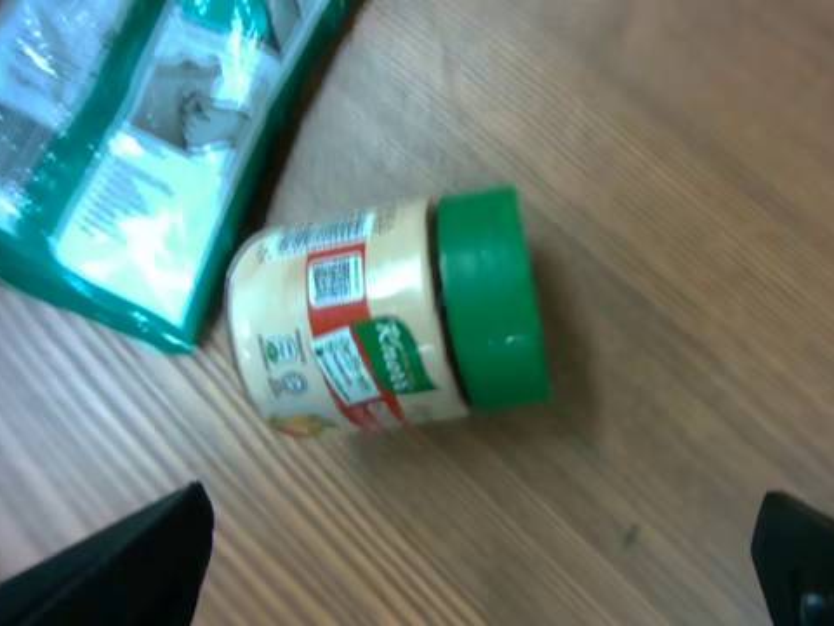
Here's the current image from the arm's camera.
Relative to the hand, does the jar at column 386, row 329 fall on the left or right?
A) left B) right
A
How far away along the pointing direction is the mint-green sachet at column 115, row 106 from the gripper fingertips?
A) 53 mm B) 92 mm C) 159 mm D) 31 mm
C
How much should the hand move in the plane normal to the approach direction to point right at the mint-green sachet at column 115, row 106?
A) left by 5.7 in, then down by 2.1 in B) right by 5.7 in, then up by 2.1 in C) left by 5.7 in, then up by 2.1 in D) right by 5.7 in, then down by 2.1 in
C
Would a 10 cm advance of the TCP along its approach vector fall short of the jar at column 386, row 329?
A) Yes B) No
B
